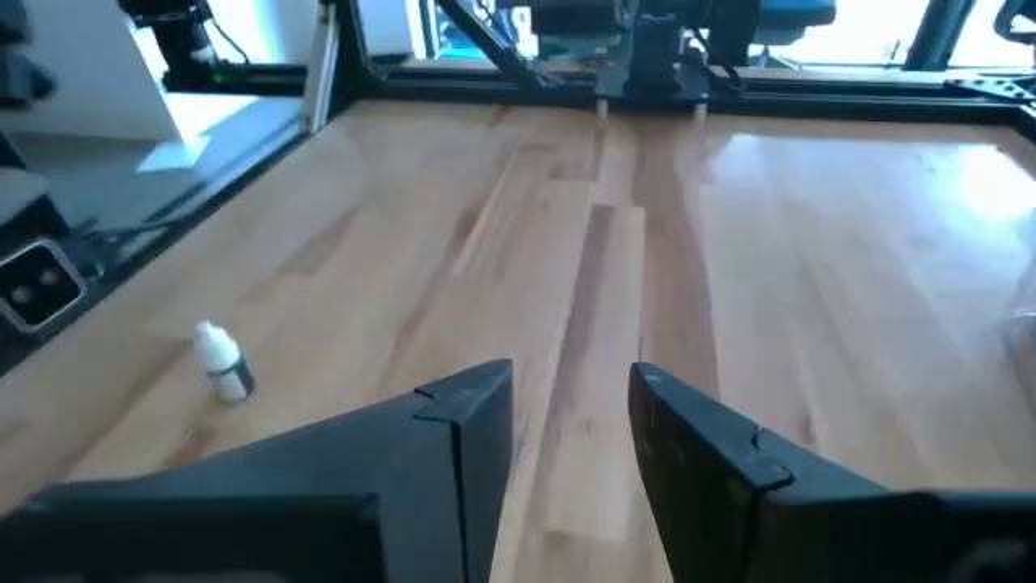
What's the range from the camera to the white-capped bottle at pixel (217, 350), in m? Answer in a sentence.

The distance between the lens and the white-capped bottle at pixel (217, 350) is 0.265 metres.

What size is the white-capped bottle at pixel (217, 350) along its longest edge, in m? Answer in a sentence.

The longest side of the white-capped bottle at pixel (217, 350) is approximately 0.049 metres.

